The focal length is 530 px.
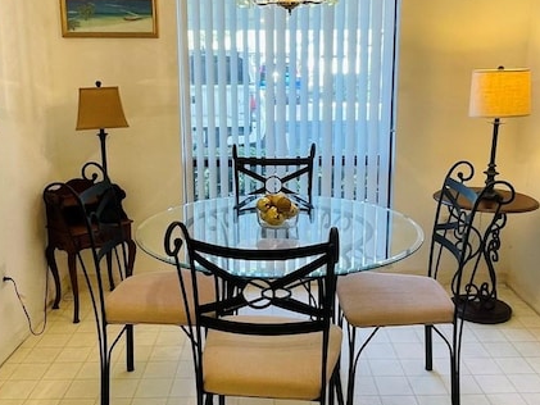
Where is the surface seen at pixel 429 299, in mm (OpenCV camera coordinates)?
(670, 405, 2238)

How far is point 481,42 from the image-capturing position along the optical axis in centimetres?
322

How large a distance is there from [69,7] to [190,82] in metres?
0.84

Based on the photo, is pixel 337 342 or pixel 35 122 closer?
pixel 337 342

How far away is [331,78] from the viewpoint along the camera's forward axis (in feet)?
10.9

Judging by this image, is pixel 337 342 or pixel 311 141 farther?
pixel 311 141

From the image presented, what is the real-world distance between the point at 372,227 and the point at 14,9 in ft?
7.34

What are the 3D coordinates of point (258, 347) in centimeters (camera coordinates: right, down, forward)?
(-4, 51, 192)

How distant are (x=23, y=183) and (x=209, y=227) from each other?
1231 mm

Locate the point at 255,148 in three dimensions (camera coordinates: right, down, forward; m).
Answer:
(-0.09, -0.36, 3.45)

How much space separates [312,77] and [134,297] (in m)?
1.79

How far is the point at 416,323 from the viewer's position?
2.17 metres

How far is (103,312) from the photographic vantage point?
2238mm

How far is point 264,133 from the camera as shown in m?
3.42

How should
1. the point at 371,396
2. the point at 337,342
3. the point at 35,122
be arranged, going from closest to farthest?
the point at 337,342, the point at 371,396, the point at 35,122

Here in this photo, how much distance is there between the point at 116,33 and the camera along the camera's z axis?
10.7ft

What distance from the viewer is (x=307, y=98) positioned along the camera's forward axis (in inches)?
132

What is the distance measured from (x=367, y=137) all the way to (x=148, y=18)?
1.57 metres

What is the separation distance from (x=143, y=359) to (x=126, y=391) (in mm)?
276

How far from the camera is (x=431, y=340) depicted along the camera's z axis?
264 cm

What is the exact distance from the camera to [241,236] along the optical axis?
232cm

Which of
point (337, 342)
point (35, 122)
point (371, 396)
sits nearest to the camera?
point (337, 342)
